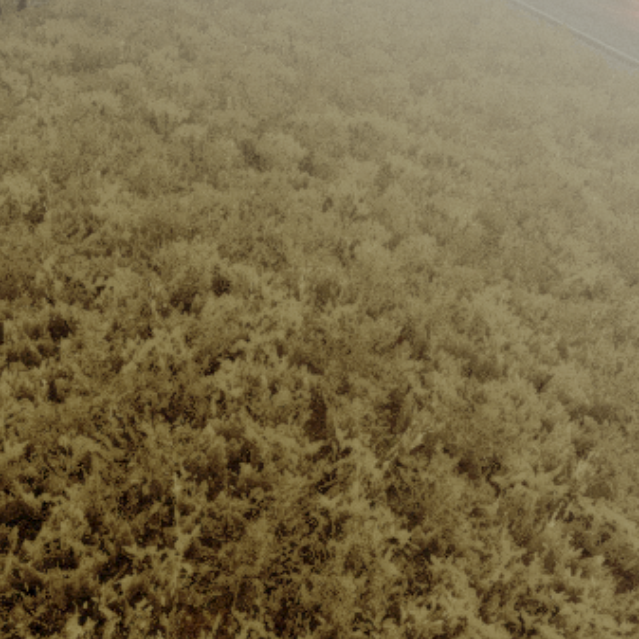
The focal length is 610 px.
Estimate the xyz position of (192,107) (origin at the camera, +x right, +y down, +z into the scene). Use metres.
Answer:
(-1.97, -3.29, 8.86)

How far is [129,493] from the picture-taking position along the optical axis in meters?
4.38

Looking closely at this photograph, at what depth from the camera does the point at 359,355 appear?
18.6ft

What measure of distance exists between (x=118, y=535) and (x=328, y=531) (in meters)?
1.58

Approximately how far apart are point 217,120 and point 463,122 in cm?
467

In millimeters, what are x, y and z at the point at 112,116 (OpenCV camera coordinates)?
(-2974, -2911, 8150)

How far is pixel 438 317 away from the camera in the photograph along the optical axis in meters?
6.29

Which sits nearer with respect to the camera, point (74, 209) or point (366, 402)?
point (366, 402)

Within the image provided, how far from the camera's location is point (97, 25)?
33.3ft

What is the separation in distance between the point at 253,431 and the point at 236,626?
121 cm

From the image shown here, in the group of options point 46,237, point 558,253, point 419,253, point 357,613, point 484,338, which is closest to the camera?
point 357,613

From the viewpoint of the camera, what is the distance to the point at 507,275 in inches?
300

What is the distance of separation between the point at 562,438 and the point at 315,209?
3615mm

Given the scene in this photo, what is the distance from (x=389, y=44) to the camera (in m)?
13.1

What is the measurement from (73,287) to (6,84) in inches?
193

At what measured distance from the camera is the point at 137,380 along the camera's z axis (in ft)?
16.8

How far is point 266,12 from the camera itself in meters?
13.3

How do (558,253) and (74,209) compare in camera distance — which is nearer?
(74,209)

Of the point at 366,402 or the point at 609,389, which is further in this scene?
the point at 609,389

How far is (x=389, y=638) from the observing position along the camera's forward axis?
13.7 feet

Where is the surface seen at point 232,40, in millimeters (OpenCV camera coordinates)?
(-1735, -5540, 11221)

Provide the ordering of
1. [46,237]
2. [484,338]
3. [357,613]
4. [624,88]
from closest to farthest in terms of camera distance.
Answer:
1. [357,613]
2. [46,237]
3. [484,338]
4. [624,88]

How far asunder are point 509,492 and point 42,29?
1002cm
